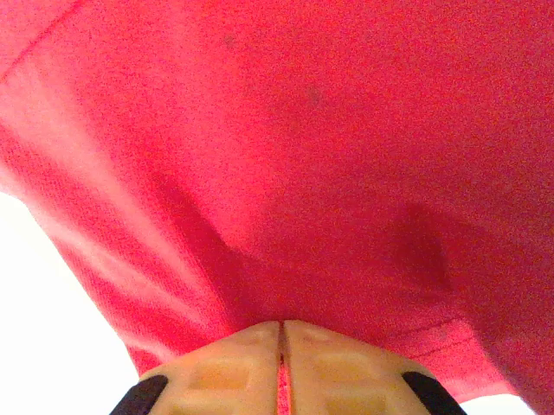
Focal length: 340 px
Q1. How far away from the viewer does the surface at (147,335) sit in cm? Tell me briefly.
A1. Estimated at 9.9 cm.

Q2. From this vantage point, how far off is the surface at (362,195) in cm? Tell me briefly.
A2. 8.0 cm from the camera.

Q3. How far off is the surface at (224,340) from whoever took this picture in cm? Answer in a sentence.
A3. That's 7.7 cm.

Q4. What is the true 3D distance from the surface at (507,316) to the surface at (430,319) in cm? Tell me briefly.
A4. 1.9 cm or so.

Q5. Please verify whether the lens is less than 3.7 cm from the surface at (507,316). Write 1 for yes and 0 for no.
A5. 0

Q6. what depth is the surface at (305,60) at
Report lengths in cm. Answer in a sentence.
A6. The depth is 6.9 cm.

